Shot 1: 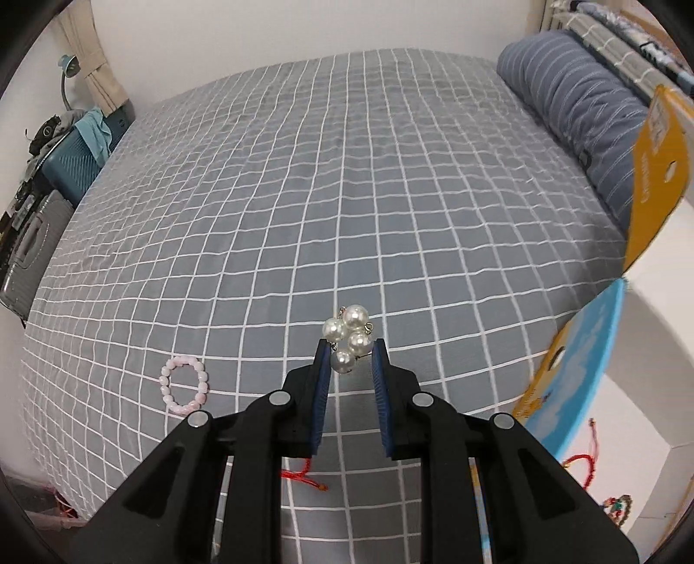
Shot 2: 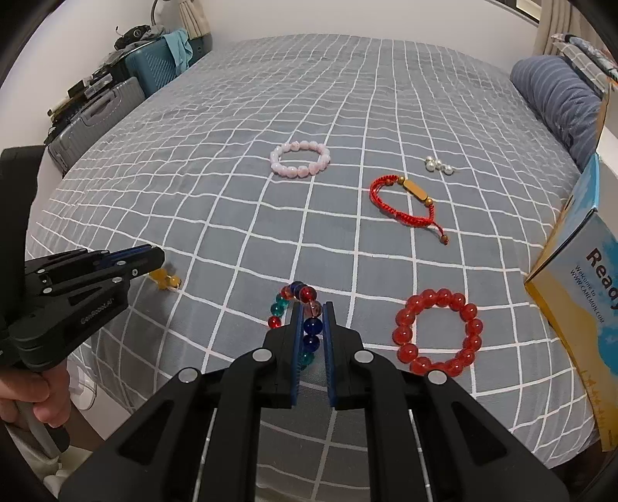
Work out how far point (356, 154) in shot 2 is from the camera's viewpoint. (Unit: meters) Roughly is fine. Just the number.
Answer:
0.27
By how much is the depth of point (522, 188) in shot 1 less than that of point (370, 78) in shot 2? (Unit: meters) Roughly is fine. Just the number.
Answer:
0.13
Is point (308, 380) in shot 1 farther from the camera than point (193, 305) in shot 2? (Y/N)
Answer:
N.
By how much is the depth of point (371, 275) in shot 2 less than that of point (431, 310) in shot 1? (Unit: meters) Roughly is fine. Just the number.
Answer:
0.07
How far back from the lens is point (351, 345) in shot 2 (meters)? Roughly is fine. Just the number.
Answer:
0.08
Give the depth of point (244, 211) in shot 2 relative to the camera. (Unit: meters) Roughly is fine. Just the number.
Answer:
0.23
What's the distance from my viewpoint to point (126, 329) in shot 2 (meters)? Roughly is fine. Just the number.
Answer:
0.16
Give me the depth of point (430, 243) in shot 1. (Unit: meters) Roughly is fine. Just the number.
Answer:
0.31
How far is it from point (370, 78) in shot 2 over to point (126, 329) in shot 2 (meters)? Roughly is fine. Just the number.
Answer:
0.70
